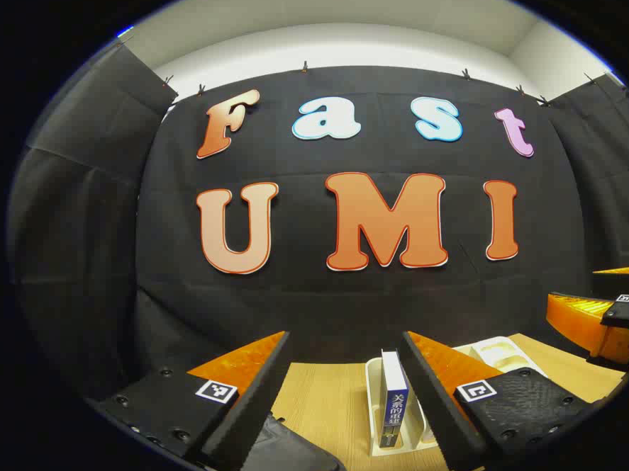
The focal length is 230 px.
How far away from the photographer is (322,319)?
0.675 m

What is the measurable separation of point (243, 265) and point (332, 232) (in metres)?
0.316

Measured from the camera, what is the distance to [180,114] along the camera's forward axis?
836mm

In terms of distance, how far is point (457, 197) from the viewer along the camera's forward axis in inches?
24.31

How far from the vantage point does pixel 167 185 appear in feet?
2.631

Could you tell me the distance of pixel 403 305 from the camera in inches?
25.46

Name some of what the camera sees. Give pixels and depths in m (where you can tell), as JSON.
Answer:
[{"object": "white bookshelf rack", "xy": [500, 354], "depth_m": 0.312}, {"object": "wooden table", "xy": [323, 404], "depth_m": 0.449}, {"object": "dark schoolbag", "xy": [287, 453]}]

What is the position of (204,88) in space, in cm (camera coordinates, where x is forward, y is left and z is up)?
(83.7, 60.9, 86.3)

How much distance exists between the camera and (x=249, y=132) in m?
0.755

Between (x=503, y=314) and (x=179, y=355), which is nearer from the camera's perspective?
(x=503, y=314)

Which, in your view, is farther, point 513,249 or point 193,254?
point 193,254

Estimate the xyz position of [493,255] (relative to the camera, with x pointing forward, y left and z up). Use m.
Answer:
(0.572, -0.581, -0.074)

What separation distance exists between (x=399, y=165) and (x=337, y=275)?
450 mm

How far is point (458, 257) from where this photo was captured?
0.607 m

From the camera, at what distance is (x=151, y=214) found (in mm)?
798

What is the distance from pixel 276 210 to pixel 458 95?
96.1 cm

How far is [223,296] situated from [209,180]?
0.477 meters
